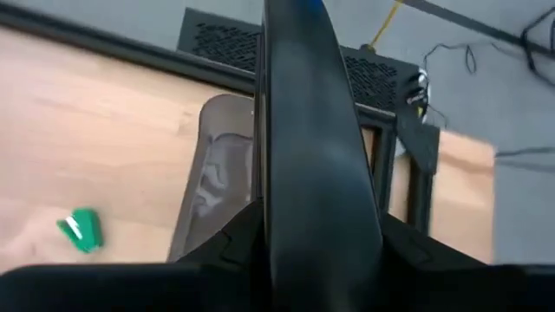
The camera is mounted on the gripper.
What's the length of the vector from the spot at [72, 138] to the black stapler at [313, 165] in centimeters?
30
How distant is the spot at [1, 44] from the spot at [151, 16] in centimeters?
90
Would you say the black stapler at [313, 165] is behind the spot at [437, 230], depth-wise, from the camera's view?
nope
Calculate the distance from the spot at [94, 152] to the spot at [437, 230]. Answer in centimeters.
39
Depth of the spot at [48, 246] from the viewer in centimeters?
26
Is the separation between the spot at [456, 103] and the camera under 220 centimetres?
yep
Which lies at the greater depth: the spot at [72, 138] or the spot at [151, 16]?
spot at [151, 16]
